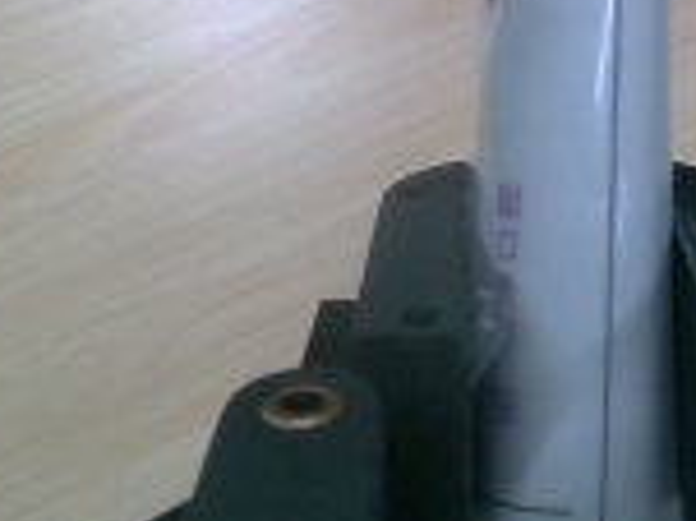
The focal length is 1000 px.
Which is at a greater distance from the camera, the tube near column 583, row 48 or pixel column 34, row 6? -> Pixel column 34, row 6, it's more distant.
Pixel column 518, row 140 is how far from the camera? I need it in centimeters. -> 8.8 cm from the camera.
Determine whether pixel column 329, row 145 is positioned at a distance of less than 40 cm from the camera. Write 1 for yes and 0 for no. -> 1
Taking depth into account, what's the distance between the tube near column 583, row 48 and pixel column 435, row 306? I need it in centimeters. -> Looks like 2.7 cm.
